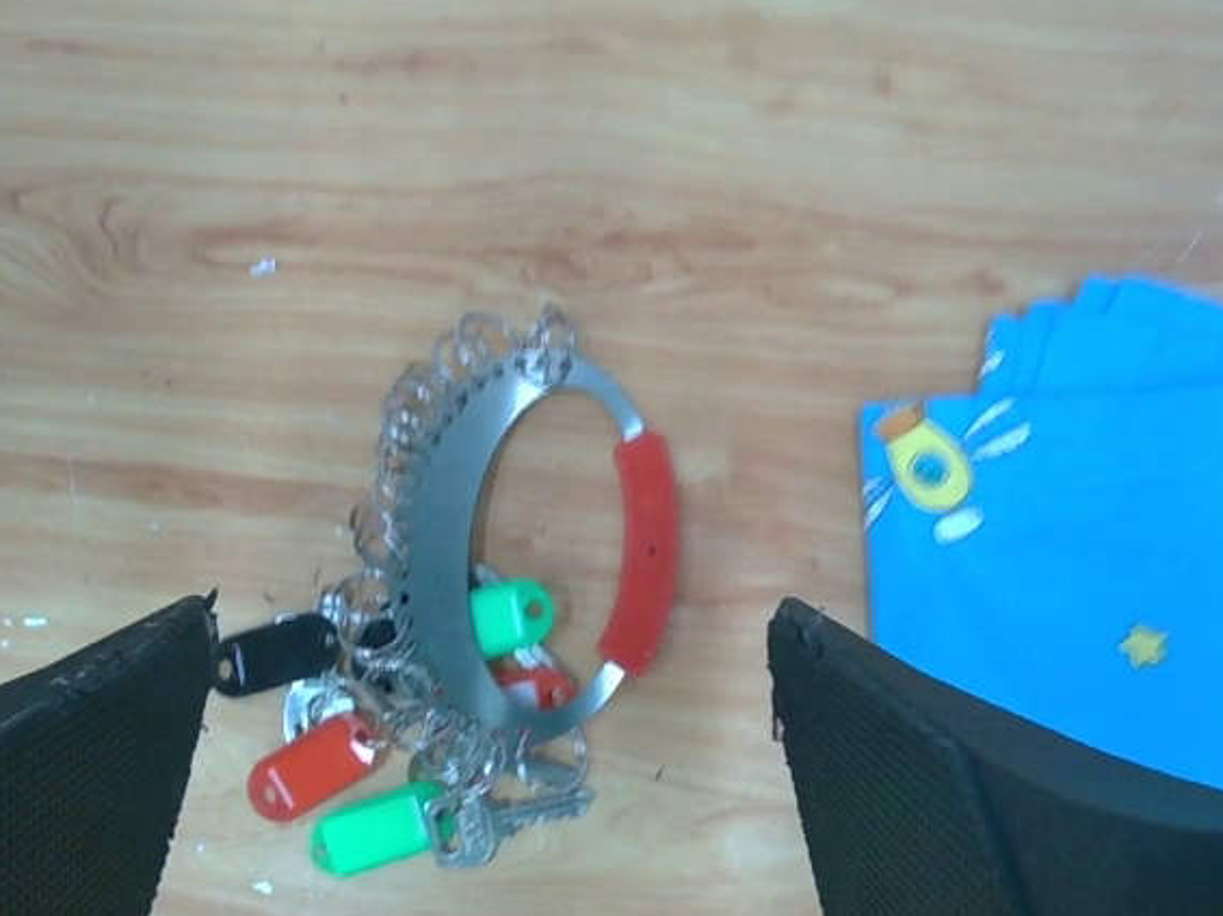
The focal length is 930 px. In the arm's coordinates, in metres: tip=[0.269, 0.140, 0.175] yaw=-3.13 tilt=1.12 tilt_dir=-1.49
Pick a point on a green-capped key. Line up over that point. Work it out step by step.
Green-capped key: at (511, 607)
Where the gripper would land: (575, 679)
Gap right in the picture ≈ -0.019 m
Gap up in the picture ≈ 0.022 m
Picture right, in the arm's axes = (cos(yaw), sin(yaw)) = (cos(-3.13), sin(-3.13)) = (-1.000, -0.012)
Picture up, in the arm's axes = (-sin(yaw), cos(yaw)) = (0.012, -1.000)
Move = gap right × picture right + gap up × picture up = -0.019 × (-1.000, -0.012) + 0.022 × (0.012, -1.000) = (0.019, -0.022) m
Goal = tip + move = (0.269, 0.140) + (0.019, -0.022) = (0.288, 0.118) m
Distance to move = √(0.019² + (-0.022)²) = 0.029 m
Lined up before the move (within 0.02 m)? 0.029 ≥ 0.02, so no
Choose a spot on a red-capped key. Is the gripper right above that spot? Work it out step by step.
Red-capped key: at (321, 763)
Where the gripper would land: (575, 679)
Gap right in the picture ≈ -0.082 m
Gap up in the picture ≈ -0.027 m
Picture right, in the arm's axes = (cos(yaw), sin(yaw)) = (cos(-3.13), sin(-3.13)) = (-1.000, -0.012)
Picture up, in the arm's axes = (-sin(yaw), cos(yaw)) = (0.012, -1.000)
Move = gap right × picture right + gap up × picture up = -0.082 × (-1.000, -0.012) + (-0.027) × (0.012, -1.000) = (0.082, 0.028) m
Goal = tip + move = (0.269, 0.140) + (0.082, 0.028) = (0.351, 0.168) m
Distance to move = √(0.082² + 0.028²) = 0.087 m
Lined up (within 0.02 m)? 0.087 ≥ 0.02, so no
